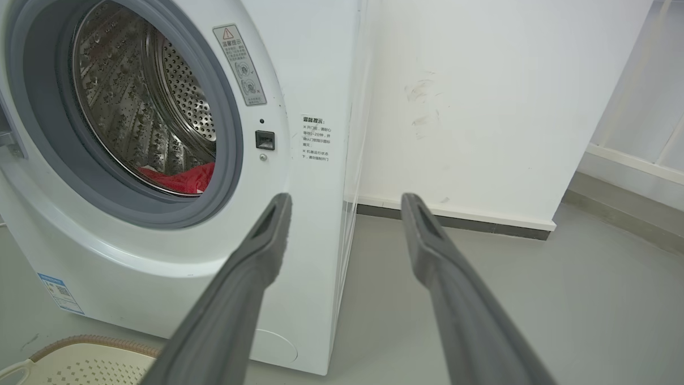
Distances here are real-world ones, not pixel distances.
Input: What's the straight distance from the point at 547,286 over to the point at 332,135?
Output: About 0.851 meters
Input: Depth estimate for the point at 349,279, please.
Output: About 0.772 meters
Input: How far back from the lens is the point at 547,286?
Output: About 0.792 meters
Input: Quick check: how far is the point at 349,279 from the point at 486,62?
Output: About 0.693 meters
